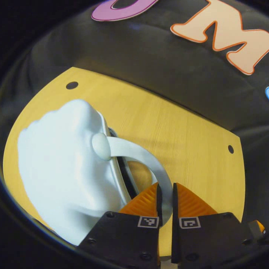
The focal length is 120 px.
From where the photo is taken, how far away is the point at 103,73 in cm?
49.9

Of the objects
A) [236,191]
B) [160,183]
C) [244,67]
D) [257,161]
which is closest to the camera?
[160,183]

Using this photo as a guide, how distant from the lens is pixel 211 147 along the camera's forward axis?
1.429 feet

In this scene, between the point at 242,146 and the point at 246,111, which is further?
the point at 242,146

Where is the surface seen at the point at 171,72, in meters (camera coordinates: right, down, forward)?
(0.121, -0.268, 0.378)

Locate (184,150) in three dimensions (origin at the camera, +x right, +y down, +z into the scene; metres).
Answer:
(0.179, 0.068, 0.402)

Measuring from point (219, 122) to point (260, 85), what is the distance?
1.027ft

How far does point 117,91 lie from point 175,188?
468 mm

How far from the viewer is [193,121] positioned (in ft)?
1.609

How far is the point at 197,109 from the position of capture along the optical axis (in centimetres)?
48.6

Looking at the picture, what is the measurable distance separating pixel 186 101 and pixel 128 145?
1.456ft

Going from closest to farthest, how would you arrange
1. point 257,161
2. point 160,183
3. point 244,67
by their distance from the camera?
point 160,183 → point 244,67 → point 257,161

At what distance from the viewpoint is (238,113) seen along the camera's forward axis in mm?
405

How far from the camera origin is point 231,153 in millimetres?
448

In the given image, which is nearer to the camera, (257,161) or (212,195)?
(212,195)

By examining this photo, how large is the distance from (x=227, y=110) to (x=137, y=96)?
1.386 feet

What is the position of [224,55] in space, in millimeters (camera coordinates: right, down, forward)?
(265, -309, 227)

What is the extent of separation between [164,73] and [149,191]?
444 millimetres

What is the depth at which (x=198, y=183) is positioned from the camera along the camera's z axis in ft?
1.136

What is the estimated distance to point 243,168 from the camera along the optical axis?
1.348ft

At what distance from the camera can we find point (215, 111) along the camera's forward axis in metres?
0.452

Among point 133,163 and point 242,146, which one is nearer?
point 133,163

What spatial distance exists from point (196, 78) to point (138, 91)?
0.836ft
